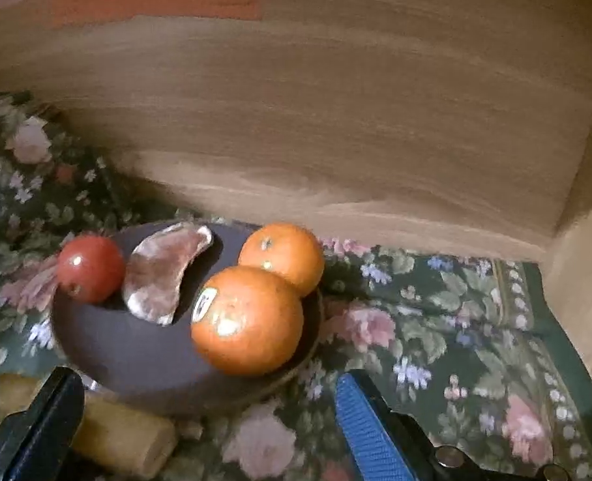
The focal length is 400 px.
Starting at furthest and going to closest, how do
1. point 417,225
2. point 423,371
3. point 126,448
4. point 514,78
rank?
point 417,225 → point 514,78 → point 423,371 → point 126,448

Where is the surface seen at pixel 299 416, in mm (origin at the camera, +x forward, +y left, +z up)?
(226, -5, -104)

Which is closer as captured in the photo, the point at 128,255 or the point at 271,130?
the point at 128,255

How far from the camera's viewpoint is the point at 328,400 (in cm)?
23.8

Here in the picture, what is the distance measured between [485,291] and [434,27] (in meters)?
0.225

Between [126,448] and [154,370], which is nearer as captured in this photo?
[126,448]

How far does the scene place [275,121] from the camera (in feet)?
1.133

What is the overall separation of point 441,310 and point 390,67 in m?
0.201

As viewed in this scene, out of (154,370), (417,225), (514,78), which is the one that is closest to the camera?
(154,370)

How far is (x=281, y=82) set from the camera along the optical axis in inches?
12.79

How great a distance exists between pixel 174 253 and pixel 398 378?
0.190m

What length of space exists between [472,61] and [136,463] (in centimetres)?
36.4

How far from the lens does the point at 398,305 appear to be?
1.058 ft

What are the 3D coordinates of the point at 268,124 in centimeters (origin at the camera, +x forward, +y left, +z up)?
(34.7, 2.1, 10.2)

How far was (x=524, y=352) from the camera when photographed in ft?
0.968

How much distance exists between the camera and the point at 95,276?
24.0cm

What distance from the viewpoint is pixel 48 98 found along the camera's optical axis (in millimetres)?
348

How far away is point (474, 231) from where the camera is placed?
1.224 ft

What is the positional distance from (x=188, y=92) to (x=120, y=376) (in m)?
0.249

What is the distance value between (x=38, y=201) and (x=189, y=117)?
158 millimetres

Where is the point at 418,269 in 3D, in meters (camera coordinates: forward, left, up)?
(0.360, -0.114, -0.025)

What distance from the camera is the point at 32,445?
6.3 cm

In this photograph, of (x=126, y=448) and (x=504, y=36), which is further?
(x=504, y=36)
